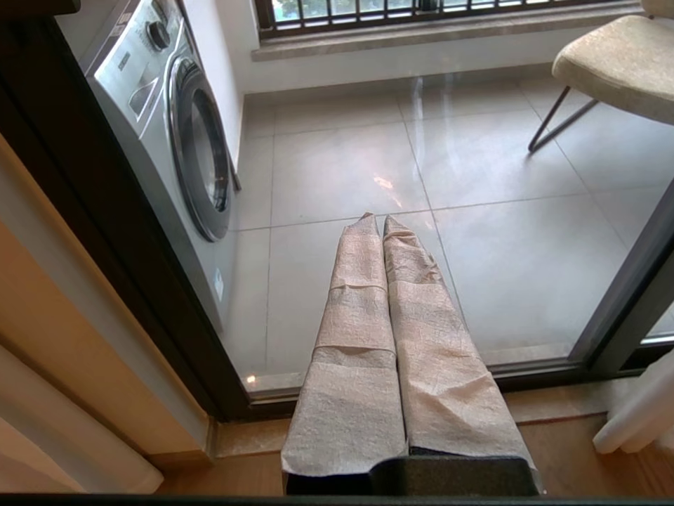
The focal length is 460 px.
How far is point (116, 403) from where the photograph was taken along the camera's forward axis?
865 millimetres

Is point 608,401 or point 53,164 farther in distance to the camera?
point 608,401

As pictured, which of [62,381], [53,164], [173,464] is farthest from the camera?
[173,464]

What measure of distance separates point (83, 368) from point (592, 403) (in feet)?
3.88

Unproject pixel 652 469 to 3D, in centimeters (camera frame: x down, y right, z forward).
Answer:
(51.2, 74.9, 105.7)

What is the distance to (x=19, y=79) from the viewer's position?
1.641 feet

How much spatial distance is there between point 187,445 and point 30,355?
0.44m

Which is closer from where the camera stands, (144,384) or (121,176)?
(121,176)

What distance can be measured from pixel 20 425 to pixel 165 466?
19.14 inches

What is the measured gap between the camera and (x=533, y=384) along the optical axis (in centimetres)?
119.6

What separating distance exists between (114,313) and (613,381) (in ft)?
4.03

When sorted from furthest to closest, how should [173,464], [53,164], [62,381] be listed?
[173,464] > [62,381] > [53,164]

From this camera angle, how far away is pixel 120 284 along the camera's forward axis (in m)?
0.74

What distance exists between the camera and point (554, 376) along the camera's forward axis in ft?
3.88

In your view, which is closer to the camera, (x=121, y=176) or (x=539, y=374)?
(x=121, y=176)

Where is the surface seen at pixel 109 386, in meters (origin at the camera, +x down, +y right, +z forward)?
(0.242, -0.406, 0.819)

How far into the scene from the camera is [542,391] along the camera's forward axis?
3.949 feet

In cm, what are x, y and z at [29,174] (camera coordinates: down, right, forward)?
(-9.7, -38.4, 57.9)

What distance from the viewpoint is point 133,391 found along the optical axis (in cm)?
84.0

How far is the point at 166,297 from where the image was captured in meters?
0.79

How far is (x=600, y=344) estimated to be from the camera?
3.495 ft

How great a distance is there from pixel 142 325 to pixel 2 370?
21.6 cm
